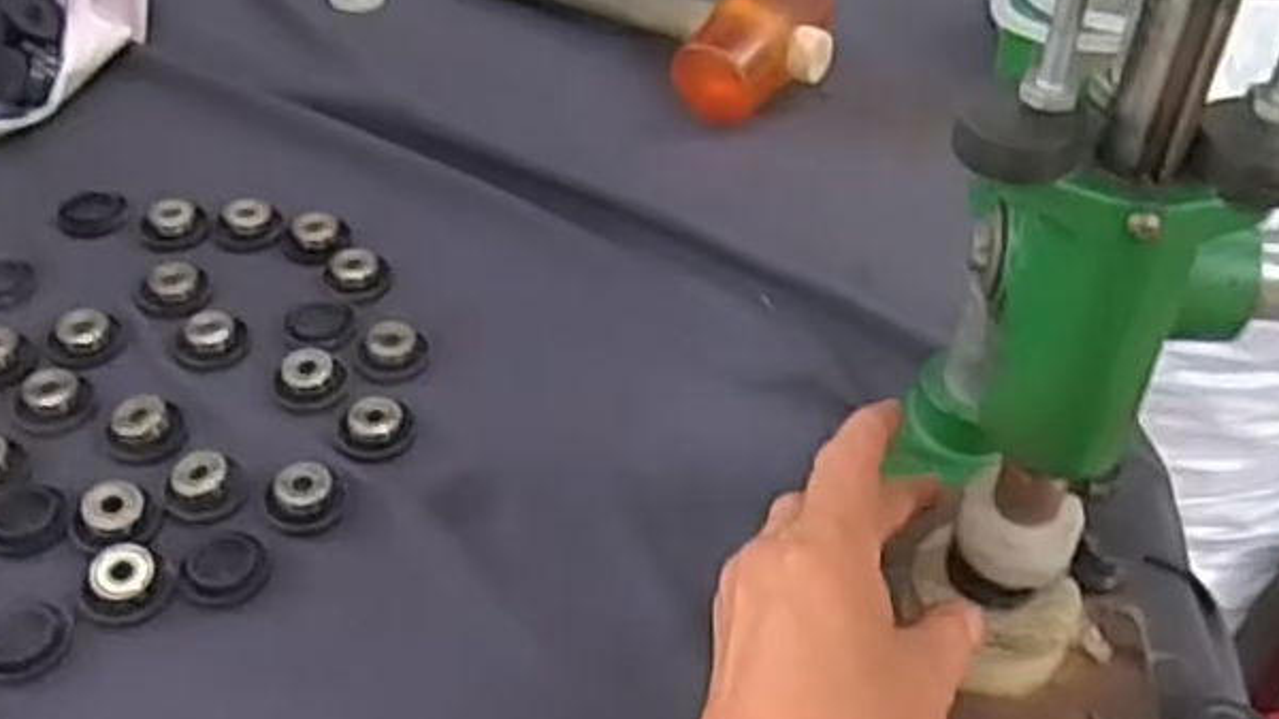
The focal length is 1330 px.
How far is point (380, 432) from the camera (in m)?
0.552
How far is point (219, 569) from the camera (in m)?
0.502
